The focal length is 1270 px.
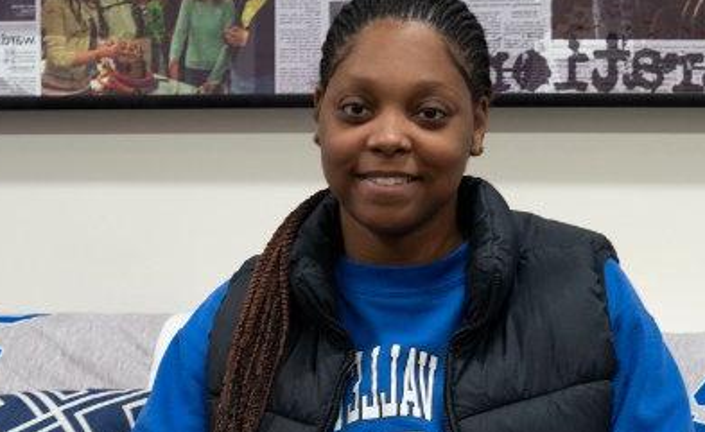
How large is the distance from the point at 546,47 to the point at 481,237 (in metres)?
0.56

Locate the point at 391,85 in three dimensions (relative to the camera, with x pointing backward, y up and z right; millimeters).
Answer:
(-1202, 124, 37)

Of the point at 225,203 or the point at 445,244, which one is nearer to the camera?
the point at 445,244

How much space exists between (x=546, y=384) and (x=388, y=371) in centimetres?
15

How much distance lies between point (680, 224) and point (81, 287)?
864 millimetres

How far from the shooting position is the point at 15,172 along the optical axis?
6.09 feet

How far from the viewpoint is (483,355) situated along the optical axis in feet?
4.00

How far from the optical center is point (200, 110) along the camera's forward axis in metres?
1.82

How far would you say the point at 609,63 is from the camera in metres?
1.72

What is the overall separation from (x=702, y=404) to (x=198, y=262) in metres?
0.73

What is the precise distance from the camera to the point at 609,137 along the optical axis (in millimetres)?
1767

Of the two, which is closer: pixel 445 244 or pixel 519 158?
pixel 445 244

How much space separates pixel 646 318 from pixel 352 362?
11.5 inches

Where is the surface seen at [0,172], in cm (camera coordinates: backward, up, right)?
(-186, 6, -51)

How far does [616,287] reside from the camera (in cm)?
125

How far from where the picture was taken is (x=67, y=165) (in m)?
1.85

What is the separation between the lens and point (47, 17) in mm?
1804

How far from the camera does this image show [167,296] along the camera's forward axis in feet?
6.04

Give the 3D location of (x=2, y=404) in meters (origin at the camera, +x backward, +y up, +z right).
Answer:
(-1.49, -0.22, -0.41)

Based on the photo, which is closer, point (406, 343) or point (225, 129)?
point (406, 343)

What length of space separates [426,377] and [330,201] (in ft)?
0.78
